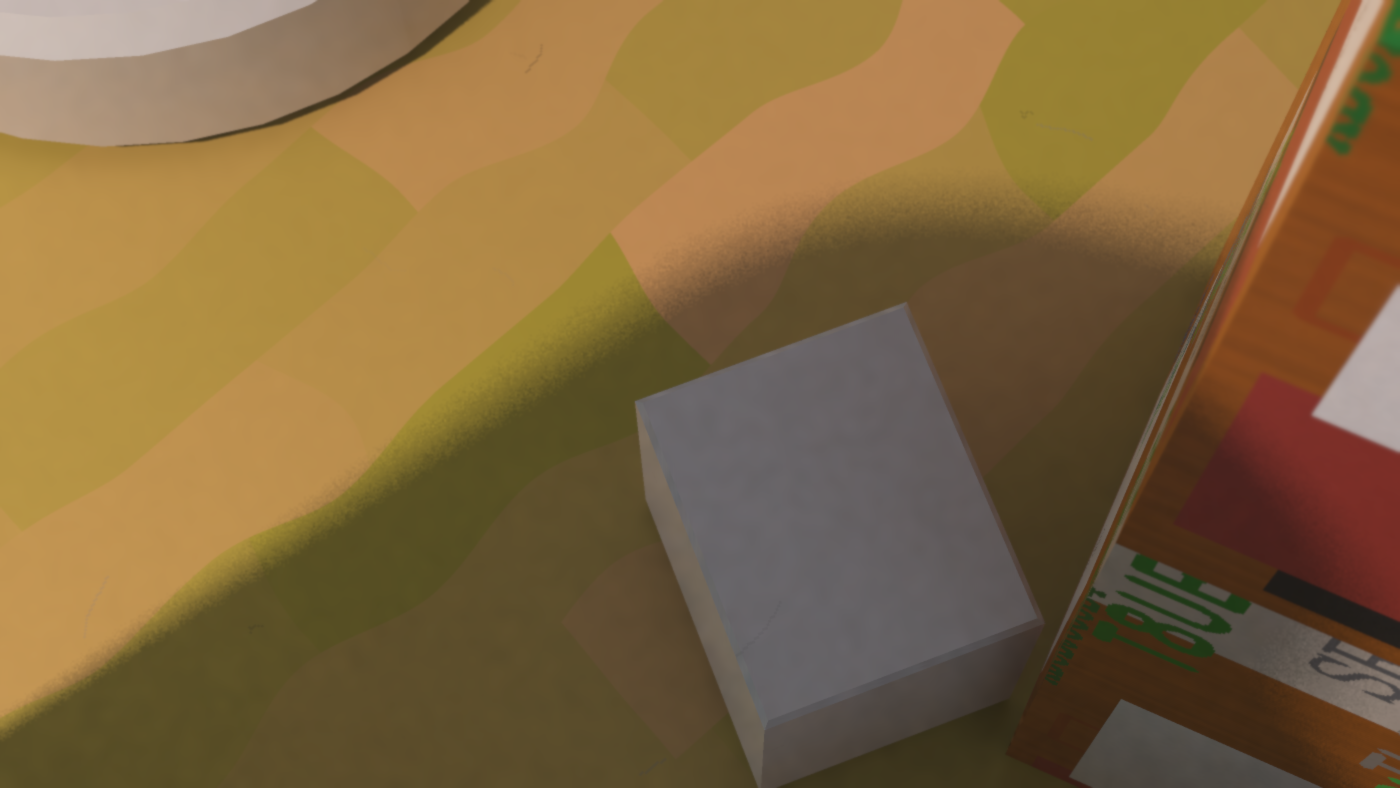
The block at <835, 546> is at a depth of 307 millimeters.
Along the camera's viewing axis, point <892, 695> is 311 millimeters out.
Looking through the camera, point <613, 191> is about 367 millimeters away.
Point <1078, 773> lies at roughly 333 millimeters from the camera.
The distance separating the block at <835, 546> and point <308, 79> is roughly 103 millimeters.
From the camera's viewpoint, the farther of point <1176, 397> and point <1349, 533> is point <1176, 397>.
